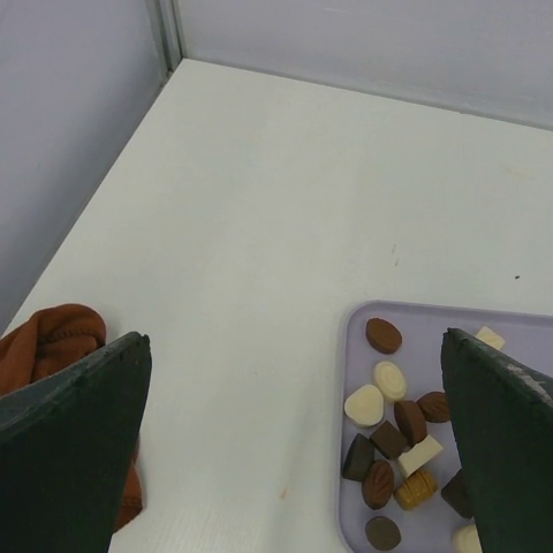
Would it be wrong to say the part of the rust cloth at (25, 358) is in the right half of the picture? yes
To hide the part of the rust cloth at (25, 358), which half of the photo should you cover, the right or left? left
